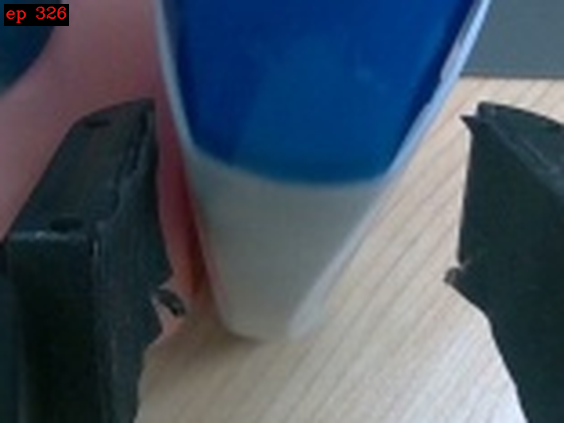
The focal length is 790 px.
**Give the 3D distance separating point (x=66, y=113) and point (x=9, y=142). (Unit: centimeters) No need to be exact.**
Looks like 2 centimeters.

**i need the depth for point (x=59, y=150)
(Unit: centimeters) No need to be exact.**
9 centimeters from the camera.

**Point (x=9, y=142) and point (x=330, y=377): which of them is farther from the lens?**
Point (x=330, y=377) is the more distant one.

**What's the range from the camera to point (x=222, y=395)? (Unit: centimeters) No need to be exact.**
Estimated at 20 centimeters.

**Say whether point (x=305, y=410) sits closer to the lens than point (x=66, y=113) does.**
No.

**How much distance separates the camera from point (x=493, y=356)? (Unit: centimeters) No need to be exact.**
Roughly 20 centimeters from the viewpoint.

